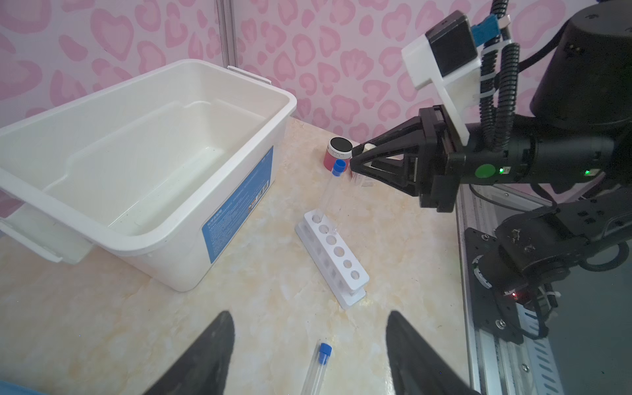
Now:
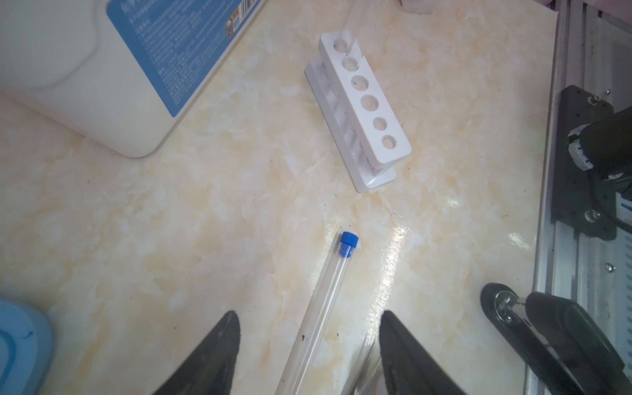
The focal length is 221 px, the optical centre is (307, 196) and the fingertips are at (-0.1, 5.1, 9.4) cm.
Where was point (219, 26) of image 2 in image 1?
[244, 210]
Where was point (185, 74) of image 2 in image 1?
[223, 239]
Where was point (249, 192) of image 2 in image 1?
[255, 314]
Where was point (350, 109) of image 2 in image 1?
[328, 256]
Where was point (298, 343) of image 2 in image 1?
out of view
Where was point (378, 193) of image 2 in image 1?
[345, 311]
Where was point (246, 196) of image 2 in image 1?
[253, 317]
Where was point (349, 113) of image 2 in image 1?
[328, 258]
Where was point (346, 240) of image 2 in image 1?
[323, 350]
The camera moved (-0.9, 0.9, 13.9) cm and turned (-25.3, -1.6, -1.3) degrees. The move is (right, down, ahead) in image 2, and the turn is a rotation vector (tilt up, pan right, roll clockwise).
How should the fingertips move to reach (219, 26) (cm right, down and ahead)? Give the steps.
Same point in image 1: (244, 210)
Lens distortion: small, but non-square pixels can throw off triangulation
Depth by eye ≈ 21.3 cm
Right of the camera ≈ -8.5 cm
Down from the camera ≈ -15.4 cm
From the fingertips = (right, down, depth) − fingertips = (-8.5, -15.4, 21.3) − (-0.1, 5.1, 9.4) = (-8.4, -20.5, 11.9) cm
Is that point where the fingertips would close? no
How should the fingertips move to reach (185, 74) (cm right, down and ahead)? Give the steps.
Same point in image 1: (223, 239)
Lens distortion: small, but non-square pixels can throw off triangulation
Depth by eye ≈ 19.9 cm
Right of the camera ≈ -11.0 cm
Down from the camera ≈ -10.3 cm
From the fingertips = (right, down, depth) − fingertips = (-11.0, -10.3, 19.9) − (-0.1, 5.1, 9.4) = (-10.9, -15.4, 10.5) cm
Is that point where the fingertips would close? no
